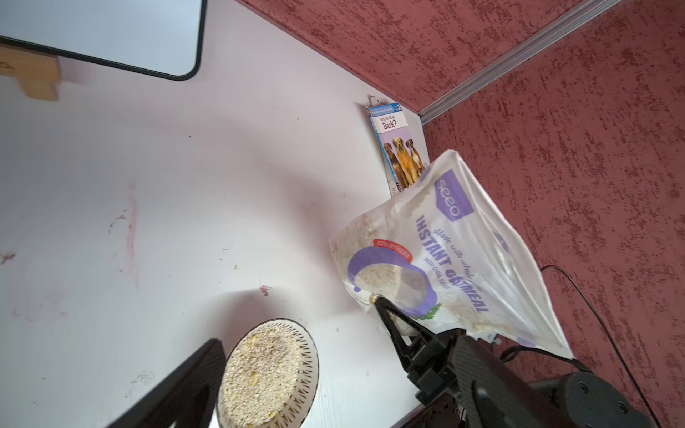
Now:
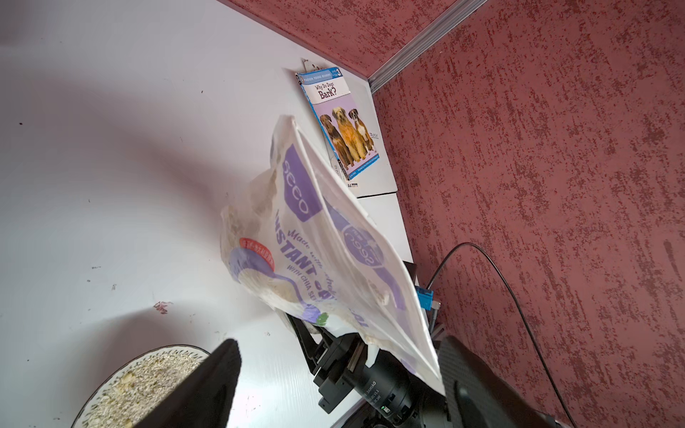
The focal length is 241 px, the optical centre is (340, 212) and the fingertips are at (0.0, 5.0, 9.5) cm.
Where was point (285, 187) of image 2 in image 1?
[437, 198]
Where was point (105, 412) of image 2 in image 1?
[238, 363]
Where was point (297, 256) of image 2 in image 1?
[436, 250]
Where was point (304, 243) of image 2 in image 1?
[446, 238]
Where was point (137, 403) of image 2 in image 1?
[261, 360]
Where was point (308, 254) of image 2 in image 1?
[447, 247]
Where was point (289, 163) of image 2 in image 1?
[445, 181]
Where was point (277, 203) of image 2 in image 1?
[423, 210]
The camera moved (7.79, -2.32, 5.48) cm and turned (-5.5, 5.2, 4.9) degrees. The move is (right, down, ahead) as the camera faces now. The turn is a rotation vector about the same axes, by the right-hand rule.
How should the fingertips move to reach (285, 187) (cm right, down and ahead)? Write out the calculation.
Match in image 1: (437, 198)
Lens distortion: small
Without the rotation = (437, 198) rotated by (5.5, -5.2, -4.9) degrees = (411, 168)
Shift in x = 411 - 285 = 126 px
Pixels from centre = 411 - 340 = 71 px
Depth = (focal length * move right - pixels from centre * move ahead) / shift = (241 * 7.79 - 71 * 5.48) / 126 = (1877.39 - 389.08) / 126 = 1488.31 / 126 = 11.8 cm
Right of the camera = (x - centre x) * depth / focal length = (285 - 340) * 11.8 / 241 = -2.7 cm
Down from the camera = (y - centre y) * depth / focal length = (187 - 212) * 11.8 / 241 = -1.2 cm
From the fingertips = (right, down, depth) - fingertips = (-2.7, -1.2, 11.8) - (0.0, 5.0, 9.5) = (-2.7, -6.2, 2.3) cm
Is that point where the fingertips would close? no
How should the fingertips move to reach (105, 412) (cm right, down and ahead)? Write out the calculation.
Match in image 1: (238, 363)
Lens distortion: small
Without the rotation = (238, 363) rotated by (5.5, -5.2, -4.9) degrees = (230, 346)
Shift in x = 230 - 105 = 125 px
Pixels from centre = 230 - 340 = -110 px
Depth = (focal length * move right - pixels from centre * move ahead) / shift = (241 * 7.79 - (-110) * 5.48) / 125 = (1877.39 - (-602.8)) / 125 = 2480.19 / 125 = 19.8 cm
Right of the camera ≈ -19.4 cm
Down from the camera ≈ 15.4 cm
From the fingertips = (right, down, depth) - fingertips = (-19.4, 15.4, 19.8) - (0.0, 5.0, 9.5) = (-19.4, 10.4, 10.3) cm
Is that point where the fingertips would close? no
